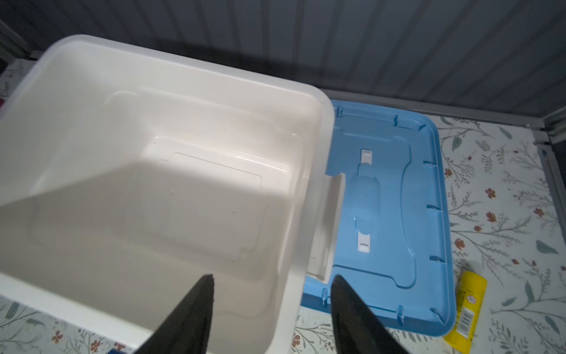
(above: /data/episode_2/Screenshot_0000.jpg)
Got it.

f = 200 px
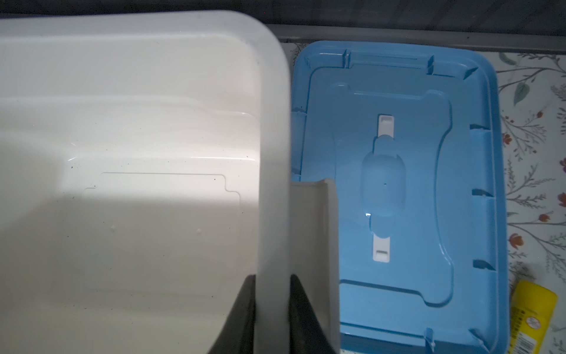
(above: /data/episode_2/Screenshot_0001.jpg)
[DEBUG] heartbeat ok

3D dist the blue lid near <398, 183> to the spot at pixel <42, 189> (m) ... 0.428
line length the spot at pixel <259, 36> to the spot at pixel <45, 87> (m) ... 0.145
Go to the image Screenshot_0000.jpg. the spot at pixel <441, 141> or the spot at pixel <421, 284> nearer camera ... spot at pixel <421, 284>
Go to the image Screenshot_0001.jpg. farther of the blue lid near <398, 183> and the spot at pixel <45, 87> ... blue lid near <398, 183>
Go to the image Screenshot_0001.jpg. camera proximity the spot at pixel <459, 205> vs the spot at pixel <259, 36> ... spot at pixel <259, 36>
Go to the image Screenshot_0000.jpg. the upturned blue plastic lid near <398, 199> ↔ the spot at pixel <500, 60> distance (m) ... 0.266
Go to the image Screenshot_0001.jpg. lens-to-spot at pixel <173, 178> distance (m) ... 0.243
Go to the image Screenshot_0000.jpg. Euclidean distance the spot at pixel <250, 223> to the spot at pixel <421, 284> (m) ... 0.271
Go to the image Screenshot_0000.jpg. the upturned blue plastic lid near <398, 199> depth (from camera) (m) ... 0.332
